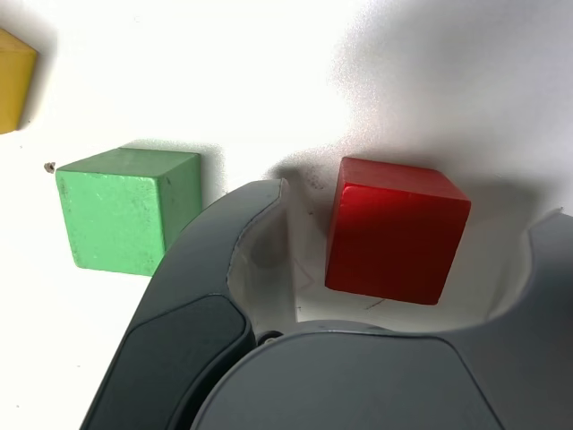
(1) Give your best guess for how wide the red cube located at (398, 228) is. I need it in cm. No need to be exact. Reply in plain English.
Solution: The width of the red cube located at (398, 228) is 4 cm.
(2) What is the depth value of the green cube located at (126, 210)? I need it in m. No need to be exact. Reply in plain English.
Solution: The green cube located at (126, 210) is at a depth of 0.12 m.
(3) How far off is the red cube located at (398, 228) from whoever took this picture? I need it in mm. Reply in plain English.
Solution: The depth of the red cube located at (398, 228) is 111 mm.
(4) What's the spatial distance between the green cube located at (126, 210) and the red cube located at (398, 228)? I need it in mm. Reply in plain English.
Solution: From the green cube located at (126, 210) to the red cube located at (398, 228) it is 94 mm.
